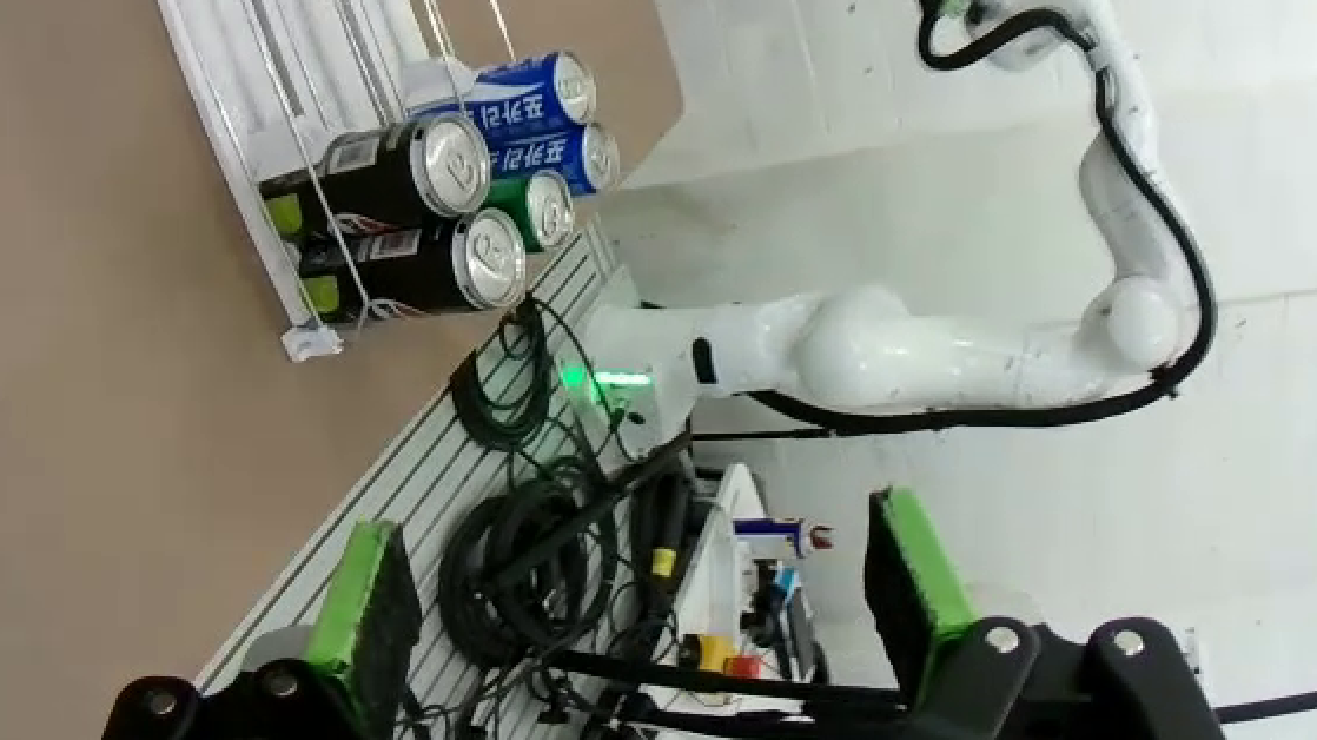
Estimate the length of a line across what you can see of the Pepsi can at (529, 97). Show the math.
Real size: about 5.3 cm
Edge pixels: (521, 60), (539, 135)
Size in the image = sqrt((539 - 521)^2 + (135 - 60)^2) = 77 px
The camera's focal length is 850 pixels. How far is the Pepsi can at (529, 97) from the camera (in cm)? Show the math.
Depth = focal length * real size / size in the image = 850 * 5.3 / 77 = 58.5 cm
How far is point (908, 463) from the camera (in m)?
2.43
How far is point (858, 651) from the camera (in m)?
2.88
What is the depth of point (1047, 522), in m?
2.35
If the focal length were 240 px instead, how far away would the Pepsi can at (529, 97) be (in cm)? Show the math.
Depth = focal length * real size / size in the image = 240 * 5.3 / 77 = 16.5 cm
